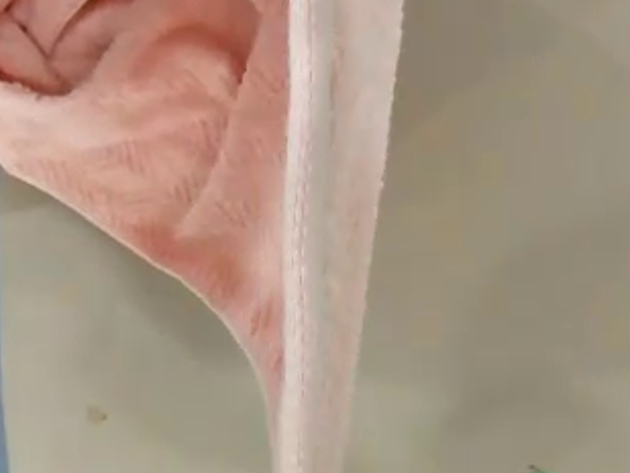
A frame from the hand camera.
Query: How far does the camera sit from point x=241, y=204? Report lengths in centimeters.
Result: 55.9 centimeters
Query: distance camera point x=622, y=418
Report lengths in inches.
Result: 20.5 inches
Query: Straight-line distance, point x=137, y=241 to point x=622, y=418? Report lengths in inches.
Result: 15.8 inches
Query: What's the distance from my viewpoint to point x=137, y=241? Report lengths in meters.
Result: 0.571 meters
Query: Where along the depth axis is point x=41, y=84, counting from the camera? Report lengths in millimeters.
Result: 532 millimeters
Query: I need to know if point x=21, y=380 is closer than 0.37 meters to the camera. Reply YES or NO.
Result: NO
